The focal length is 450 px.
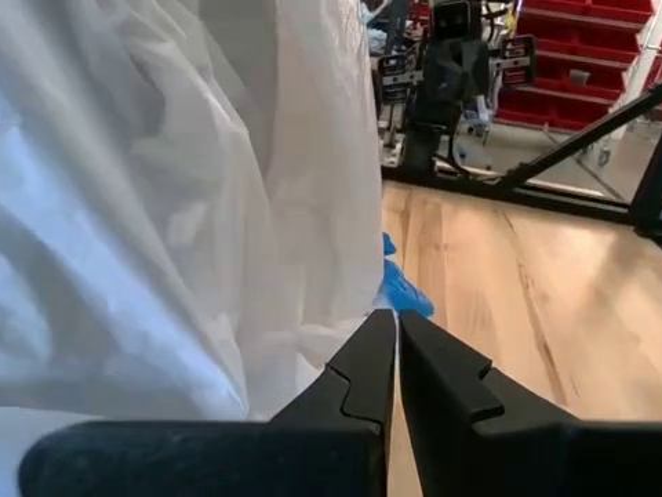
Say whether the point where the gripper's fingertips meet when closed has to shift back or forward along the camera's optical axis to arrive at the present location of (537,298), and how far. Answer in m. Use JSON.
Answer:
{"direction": "forward", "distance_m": 0.332}

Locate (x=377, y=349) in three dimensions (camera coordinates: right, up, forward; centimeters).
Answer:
(0.8, -1.8, 8.0)

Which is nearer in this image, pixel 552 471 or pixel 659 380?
pixel 552 471

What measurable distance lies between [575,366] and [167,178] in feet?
1.186

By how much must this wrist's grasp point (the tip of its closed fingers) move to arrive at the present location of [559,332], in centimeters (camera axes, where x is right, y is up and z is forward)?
(19.1, -5.5, 28.3)

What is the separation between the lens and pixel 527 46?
0.513 metres

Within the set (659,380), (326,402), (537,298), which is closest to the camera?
(326,402)

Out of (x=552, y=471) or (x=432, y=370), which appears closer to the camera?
(x=552, y=471)

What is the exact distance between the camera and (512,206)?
2.247 ft

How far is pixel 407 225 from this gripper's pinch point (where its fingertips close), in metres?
0.464

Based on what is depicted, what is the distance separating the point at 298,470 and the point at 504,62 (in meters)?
0.584

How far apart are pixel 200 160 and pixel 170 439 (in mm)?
76

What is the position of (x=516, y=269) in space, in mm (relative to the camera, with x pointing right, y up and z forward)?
(209, -24, 492)

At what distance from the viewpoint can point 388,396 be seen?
6.5cm

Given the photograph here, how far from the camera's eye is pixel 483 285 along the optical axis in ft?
1.479

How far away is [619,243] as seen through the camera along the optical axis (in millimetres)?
604

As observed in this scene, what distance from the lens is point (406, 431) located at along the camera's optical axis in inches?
10.95

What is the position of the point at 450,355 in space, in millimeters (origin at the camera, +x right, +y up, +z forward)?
(21, -19, 77)

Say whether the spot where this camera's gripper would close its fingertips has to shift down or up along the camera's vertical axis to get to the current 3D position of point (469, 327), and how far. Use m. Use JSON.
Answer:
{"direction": "down", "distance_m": 0.049}

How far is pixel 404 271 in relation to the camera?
0.456m

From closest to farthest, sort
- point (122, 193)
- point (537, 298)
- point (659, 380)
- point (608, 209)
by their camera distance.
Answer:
point (122, 193), point (659, 380), point (537, 298), point (608, 209)

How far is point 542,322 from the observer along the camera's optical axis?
403 mm

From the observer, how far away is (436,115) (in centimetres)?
69.7

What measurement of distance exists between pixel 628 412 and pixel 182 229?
0.350m

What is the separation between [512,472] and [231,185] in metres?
0.083

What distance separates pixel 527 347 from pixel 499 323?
3.4cm

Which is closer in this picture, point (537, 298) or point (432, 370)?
point (432, 370)
